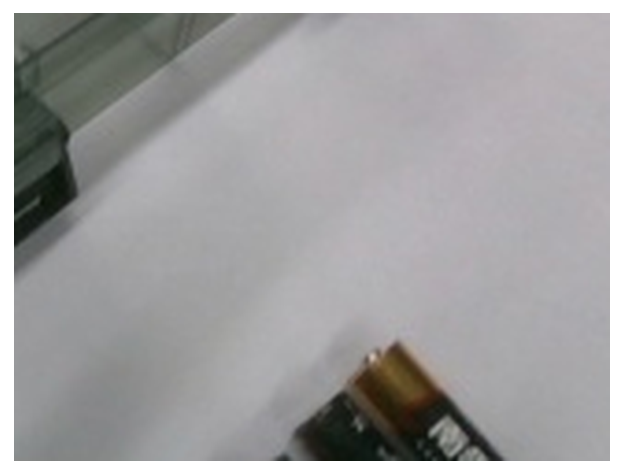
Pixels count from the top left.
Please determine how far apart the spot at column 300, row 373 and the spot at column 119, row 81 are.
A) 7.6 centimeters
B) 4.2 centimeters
A
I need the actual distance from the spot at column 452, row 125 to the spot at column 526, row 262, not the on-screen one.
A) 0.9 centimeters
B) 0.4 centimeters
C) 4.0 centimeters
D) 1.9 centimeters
C
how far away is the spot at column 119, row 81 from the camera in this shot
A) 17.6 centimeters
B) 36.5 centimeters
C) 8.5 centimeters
A
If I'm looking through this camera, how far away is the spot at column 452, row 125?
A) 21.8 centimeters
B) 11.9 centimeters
A
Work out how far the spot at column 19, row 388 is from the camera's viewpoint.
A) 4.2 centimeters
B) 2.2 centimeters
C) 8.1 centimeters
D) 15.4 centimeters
D
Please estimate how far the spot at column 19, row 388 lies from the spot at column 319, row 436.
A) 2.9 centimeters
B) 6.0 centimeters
B
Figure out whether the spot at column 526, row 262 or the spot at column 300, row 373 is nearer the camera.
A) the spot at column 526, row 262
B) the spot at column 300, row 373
B
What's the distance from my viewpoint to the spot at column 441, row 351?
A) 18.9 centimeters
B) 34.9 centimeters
A
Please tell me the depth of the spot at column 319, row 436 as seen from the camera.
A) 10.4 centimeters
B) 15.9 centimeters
B
